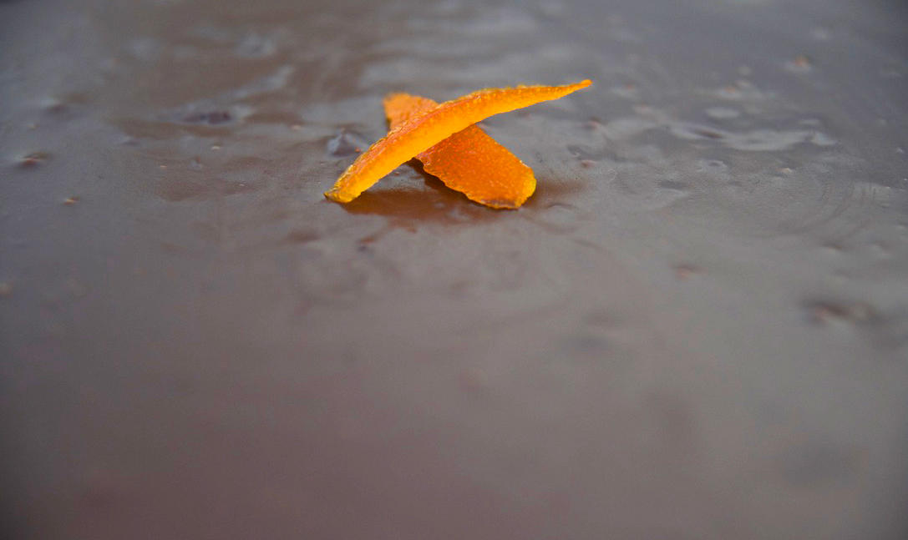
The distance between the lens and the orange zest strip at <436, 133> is 168 millimetres.
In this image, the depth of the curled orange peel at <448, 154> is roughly 177 millimetres.
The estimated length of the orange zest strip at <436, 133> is 45 millimetres.
